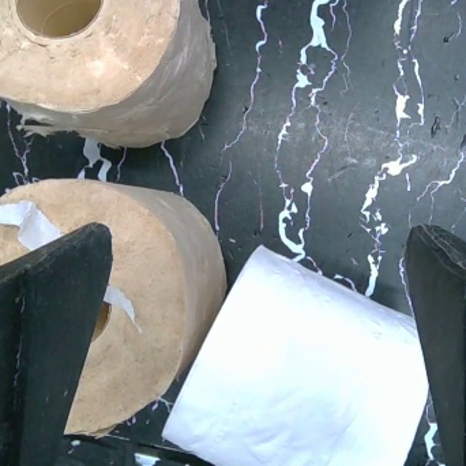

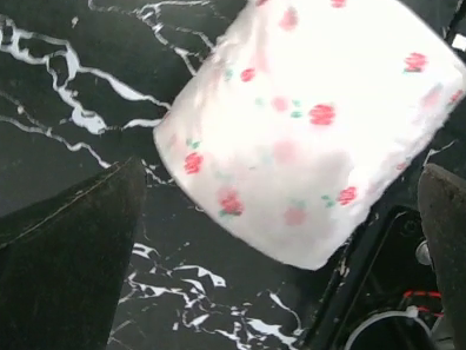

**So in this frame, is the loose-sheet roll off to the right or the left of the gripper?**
right

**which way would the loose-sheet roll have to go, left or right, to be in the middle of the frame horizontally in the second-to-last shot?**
left

